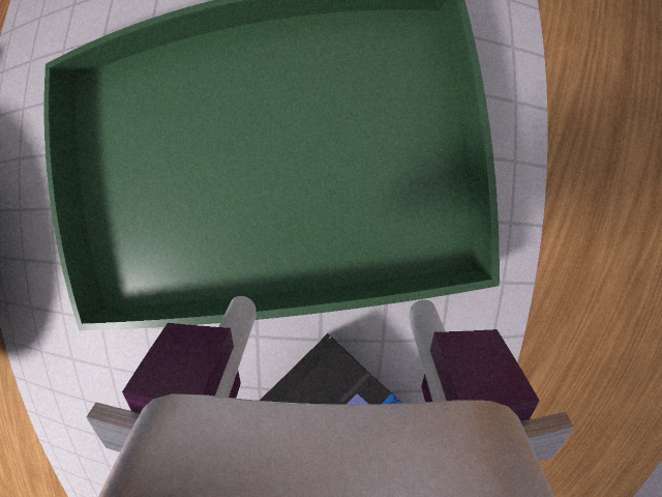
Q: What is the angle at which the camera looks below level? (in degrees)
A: 80 degrees
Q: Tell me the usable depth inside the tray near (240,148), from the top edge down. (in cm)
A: 2.6 cm
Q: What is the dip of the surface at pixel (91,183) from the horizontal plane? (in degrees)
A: 0 degrees
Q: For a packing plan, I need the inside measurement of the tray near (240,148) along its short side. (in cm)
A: 14.8 cm
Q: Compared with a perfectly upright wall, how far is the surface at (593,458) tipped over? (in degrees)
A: 90 degrees
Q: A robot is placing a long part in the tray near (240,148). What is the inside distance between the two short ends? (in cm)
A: 22.2 cm
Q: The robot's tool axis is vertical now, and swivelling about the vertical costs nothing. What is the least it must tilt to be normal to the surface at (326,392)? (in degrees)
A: 16 degrees
